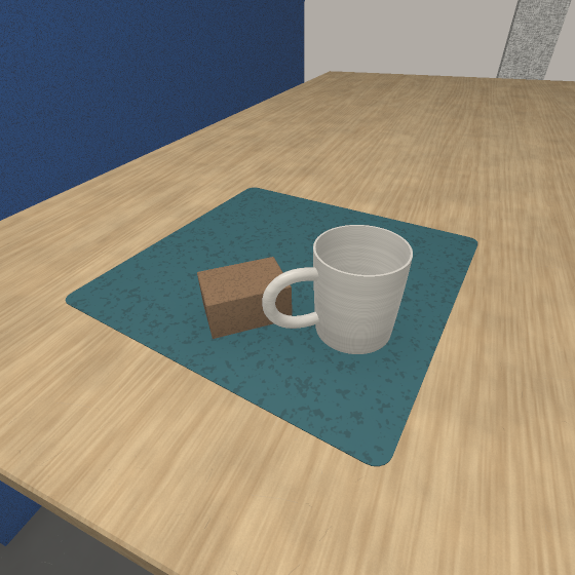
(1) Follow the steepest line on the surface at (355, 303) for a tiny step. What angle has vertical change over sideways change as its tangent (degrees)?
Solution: roughly 88 deg
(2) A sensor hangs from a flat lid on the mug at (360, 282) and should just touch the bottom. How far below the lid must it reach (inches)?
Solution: roughly 3.0 in
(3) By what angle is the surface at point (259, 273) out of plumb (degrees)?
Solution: roughly 90 deg
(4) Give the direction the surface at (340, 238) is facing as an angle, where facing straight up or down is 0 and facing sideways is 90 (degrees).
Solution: roughly 89 deg
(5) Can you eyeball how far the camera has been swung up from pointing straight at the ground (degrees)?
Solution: roughly 53 deg
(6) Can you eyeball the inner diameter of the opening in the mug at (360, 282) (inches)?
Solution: roughly 2.7 in
